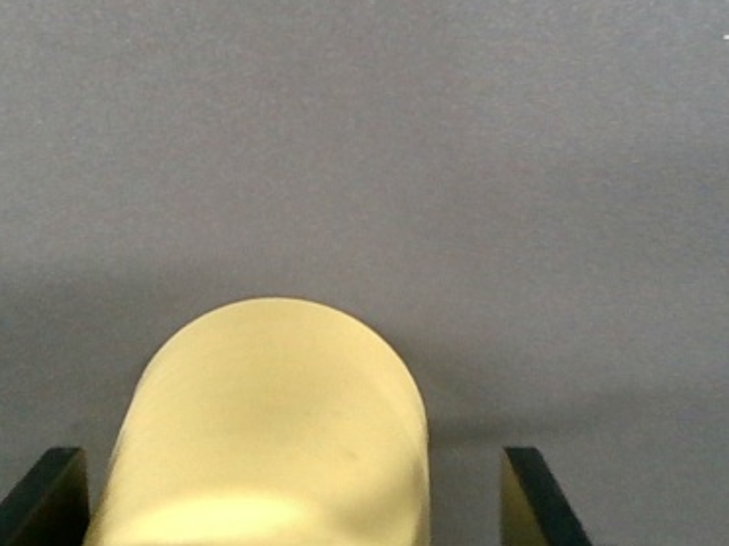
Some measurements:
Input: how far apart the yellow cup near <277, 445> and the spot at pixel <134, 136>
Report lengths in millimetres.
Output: 89 millimetres
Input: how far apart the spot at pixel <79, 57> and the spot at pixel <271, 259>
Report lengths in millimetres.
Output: 66 millimetres
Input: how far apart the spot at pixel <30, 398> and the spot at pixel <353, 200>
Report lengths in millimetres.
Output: 95 millimetres
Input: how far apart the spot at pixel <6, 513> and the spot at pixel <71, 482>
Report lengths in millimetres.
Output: 20 millimetres
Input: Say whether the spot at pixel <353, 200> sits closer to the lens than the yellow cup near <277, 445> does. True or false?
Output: False
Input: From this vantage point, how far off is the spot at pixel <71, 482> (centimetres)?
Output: 14.7 centimetres
